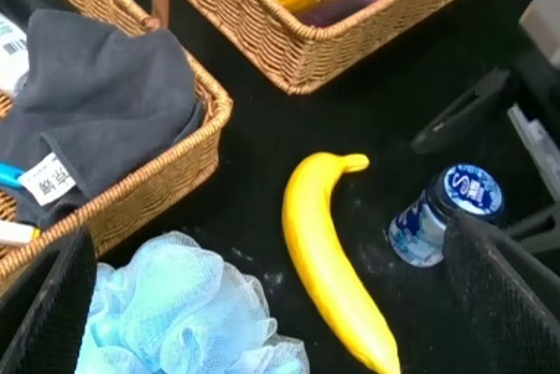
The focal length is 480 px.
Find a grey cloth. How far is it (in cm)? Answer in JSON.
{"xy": [104, 109], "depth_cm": 33.5}
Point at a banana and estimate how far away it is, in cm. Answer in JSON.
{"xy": [336, 291], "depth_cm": 32.9}
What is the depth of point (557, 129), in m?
0.272
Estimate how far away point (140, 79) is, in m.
0.328
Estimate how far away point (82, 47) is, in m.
0.318
